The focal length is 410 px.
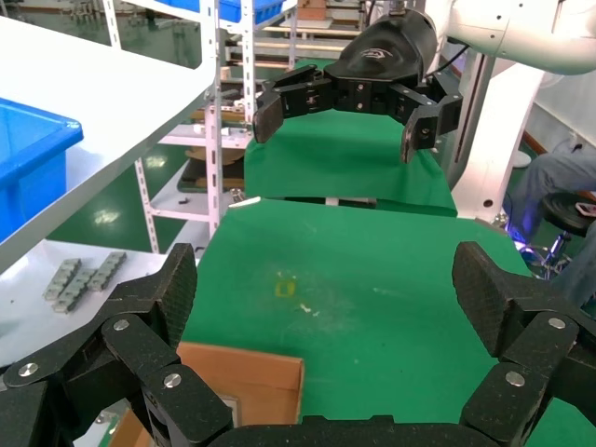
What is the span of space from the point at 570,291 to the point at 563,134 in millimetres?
2099

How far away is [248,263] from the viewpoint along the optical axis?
738 mm

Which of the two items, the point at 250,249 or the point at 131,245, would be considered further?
the point at 131,245

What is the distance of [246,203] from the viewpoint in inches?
36.05

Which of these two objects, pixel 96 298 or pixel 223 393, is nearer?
pixel 223 393

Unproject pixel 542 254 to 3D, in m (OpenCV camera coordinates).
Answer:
(1.386, 0.177, 2.292)

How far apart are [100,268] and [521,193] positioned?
236.0 centimetres

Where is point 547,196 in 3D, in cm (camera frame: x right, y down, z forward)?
(125.4, -13.8, 203.8)

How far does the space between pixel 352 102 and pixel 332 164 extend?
1120mm

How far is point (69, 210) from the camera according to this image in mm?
364

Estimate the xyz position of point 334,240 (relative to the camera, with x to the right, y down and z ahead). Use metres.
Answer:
(0.073, 0.035, 0.813)

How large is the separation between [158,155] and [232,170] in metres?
1.500

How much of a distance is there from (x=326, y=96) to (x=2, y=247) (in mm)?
275

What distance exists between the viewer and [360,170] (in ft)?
4.795

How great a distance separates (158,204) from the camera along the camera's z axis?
180.9 centimetres

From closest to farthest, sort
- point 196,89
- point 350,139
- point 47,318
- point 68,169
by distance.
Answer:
point 68,169 < point 196,89 < point 47,318 < point 350,139

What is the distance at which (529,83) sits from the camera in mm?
1665

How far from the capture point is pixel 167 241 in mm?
2163

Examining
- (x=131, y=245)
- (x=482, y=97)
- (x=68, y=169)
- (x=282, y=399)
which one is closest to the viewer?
(x=68, y=169)

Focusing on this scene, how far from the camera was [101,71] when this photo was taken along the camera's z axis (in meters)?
0.629

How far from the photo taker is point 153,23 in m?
6.378

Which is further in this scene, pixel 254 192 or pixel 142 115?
pixel 254 192

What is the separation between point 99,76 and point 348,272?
0.517 m
